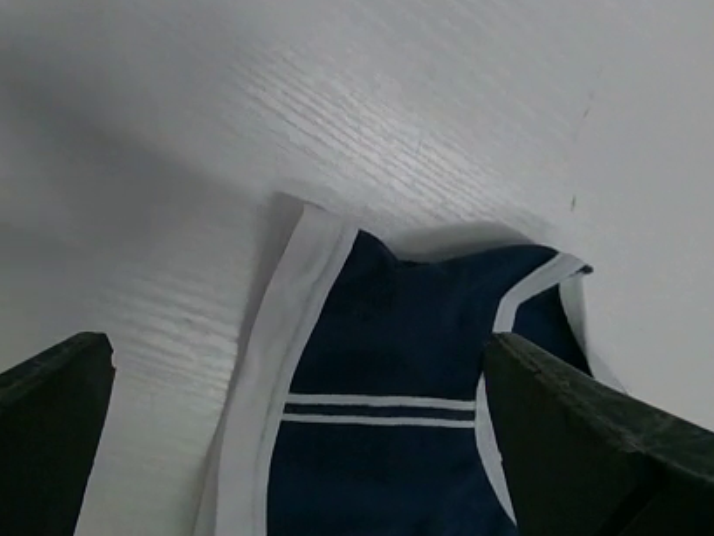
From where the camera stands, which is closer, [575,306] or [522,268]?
[522,268]

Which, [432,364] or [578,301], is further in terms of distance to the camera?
[578,301]

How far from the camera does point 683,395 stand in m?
0.291

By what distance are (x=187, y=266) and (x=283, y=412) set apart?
0.189 feet

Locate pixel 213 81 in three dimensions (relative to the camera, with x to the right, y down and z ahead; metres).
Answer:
(-0.036, -0.047, 0.171)

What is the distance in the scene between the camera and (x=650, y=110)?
232 millimetres

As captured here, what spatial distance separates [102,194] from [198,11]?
5.1 centimetres

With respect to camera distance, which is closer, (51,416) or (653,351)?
(51,416)

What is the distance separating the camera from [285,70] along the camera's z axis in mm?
177

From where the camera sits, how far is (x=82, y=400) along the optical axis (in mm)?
130

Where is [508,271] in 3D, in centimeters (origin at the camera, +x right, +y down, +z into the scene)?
(4.8, 0.1, 21.9)

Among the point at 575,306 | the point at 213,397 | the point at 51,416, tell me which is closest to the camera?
the point at 51,416

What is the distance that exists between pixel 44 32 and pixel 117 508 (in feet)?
0.444

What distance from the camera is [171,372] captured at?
193 mm

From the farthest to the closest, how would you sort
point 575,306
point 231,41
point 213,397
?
point 575,306 → point 213,397 → point 231,41

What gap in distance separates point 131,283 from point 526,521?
114 mm

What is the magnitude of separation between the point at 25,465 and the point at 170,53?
0.337ft

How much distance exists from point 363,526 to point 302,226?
0.106m

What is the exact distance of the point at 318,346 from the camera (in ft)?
0.678

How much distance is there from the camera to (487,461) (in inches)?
9.42

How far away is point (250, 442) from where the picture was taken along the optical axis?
0.212 meters

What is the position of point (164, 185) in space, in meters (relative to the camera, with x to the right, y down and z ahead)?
(-0.050, -0.021, 0.174)

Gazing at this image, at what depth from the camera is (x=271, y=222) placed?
0.190 metres
